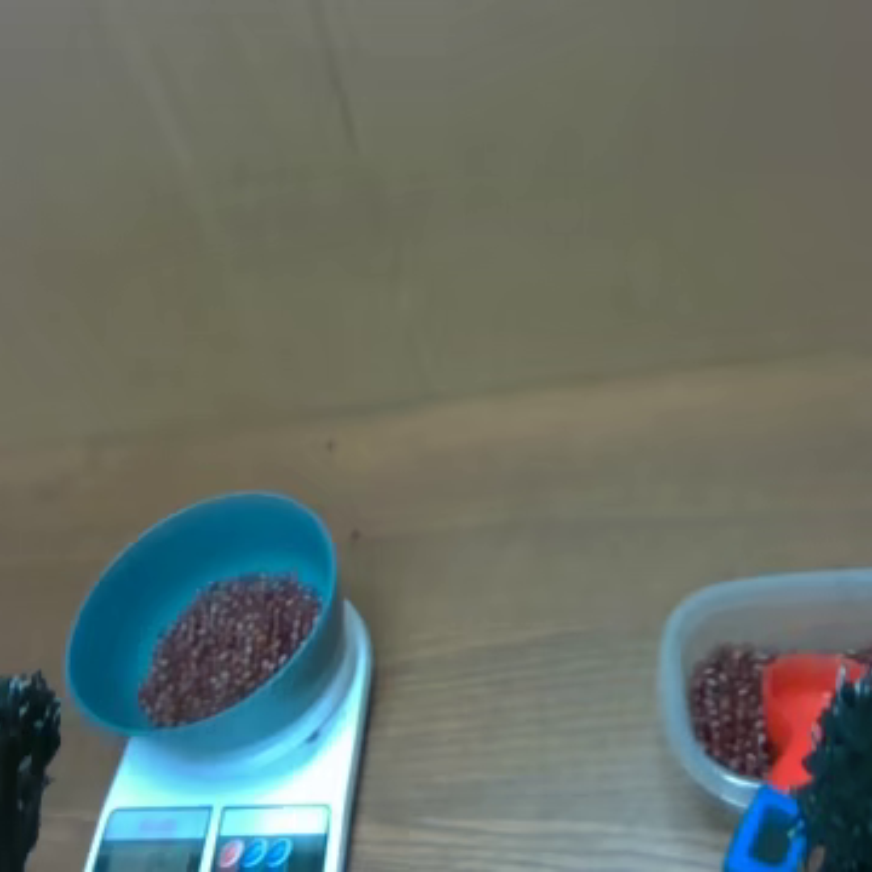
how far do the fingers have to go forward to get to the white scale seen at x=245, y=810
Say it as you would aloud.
twenty-four centimetres

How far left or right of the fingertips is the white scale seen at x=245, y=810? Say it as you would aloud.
eleven centimetres left

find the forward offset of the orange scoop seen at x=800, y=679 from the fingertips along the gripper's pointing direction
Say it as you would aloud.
twenty-four centimetres

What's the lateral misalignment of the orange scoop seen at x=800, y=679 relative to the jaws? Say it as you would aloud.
eighteen centimetres right

